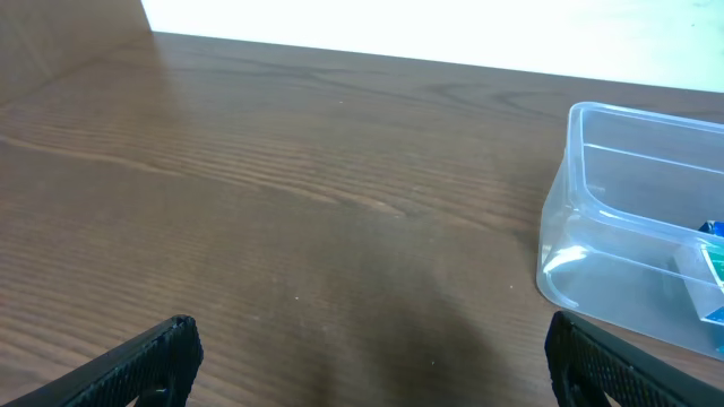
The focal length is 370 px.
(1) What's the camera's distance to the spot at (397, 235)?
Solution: Roughly 31.0 cm from the viewpoint.
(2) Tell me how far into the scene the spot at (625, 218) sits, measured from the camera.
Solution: The depth is 19.7 cm.
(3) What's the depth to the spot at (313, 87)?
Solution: Close to 50.4 cm.
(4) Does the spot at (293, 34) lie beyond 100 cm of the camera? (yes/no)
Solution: No.
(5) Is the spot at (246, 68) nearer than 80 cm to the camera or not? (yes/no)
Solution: Yes.
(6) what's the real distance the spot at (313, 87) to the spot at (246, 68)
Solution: I get 12.3 cm.
